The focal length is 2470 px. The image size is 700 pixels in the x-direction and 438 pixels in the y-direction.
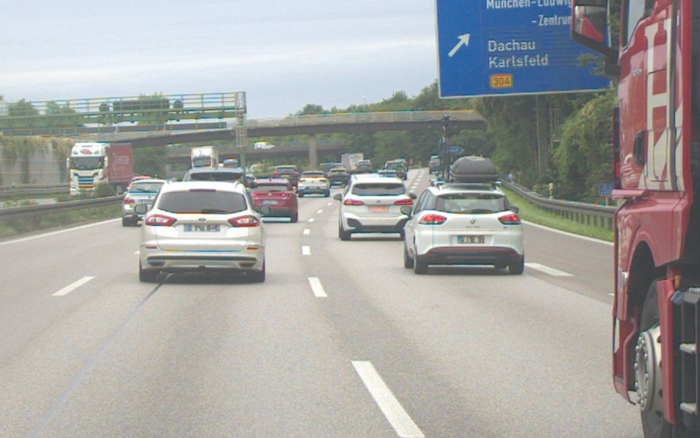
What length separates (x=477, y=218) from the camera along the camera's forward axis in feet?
123

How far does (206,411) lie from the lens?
1602 cm

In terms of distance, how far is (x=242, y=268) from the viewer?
3382cm

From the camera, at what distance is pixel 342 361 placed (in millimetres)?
20464

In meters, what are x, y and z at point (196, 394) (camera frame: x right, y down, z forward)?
(-1.07, 1.22, 17.23)

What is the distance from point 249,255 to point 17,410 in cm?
1783

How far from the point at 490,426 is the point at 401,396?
6.32 ft

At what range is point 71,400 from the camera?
16729 mm

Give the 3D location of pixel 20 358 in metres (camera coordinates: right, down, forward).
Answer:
(-2.74, 1.15, 20.43)

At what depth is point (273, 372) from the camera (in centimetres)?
1927

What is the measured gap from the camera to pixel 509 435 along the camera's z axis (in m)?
14.8

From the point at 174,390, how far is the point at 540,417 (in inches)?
116

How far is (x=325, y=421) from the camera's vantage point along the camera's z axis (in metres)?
15.4

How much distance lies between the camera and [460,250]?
37458mm

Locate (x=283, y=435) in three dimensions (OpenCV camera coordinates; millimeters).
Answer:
(-394, 1275, 14685)
